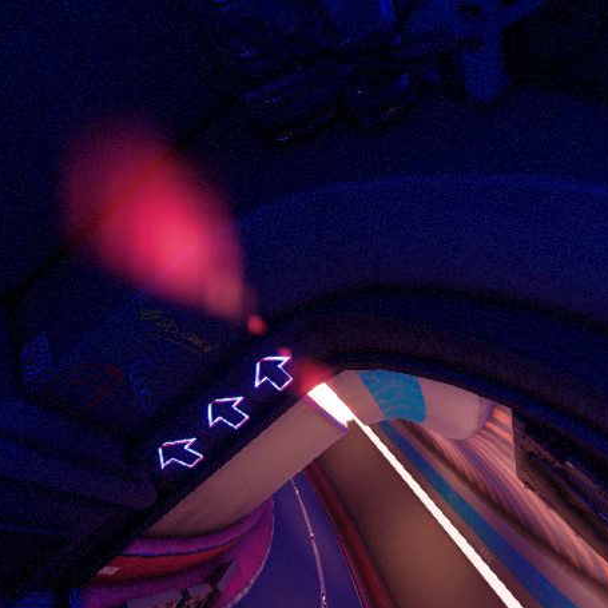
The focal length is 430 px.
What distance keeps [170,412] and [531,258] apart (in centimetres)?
683

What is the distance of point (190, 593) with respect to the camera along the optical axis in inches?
484

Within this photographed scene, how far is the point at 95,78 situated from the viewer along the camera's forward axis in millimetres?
7485

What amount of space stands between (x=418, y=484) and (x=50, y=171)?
38580mm

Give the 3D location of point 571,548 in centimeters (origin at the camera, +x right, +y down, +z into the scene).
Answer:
(1183, 1096, 1906)

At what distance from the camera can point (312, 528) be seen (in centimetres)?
3211

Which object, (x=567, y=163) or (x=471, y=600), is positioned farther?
(x=471, y=600)

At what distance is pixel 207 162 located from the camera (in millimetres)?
7949

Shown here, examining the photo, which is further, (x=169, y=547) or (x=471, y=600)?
(x=471, y=600)

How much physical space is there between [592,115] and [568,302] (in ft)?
7.72

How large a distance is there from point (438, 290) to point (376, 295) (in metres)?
1.10

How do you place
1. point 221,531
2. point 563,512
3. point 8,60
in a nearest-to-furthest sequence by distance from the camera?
point 8,60 < point 563,512 < point 221,531

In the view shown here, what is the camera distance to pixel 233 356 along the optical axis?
8.58 metres

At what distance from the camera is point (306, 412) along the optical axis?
12.7 meters

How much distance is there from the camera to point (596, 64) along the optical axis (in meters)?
4.63

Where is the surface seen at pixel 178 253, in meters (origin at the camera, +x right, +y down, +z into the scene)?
(-2.03, -0.79, 6.79)

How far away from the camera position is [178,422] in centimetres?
843

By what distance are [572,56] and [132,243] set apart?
655 centimetres

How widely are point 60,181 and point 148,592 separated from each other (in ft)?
39.2

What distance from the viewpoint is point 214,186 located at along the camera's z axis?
741 cm

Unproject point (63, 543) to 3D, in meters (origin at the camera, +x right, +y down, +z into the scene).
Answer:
(-4.56, 4.53, 7.39)

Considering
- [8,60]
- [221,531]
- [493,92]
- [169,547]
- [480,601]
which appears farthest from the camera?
[480,601]

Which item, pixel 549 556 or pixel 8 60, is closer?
pixel 8 60
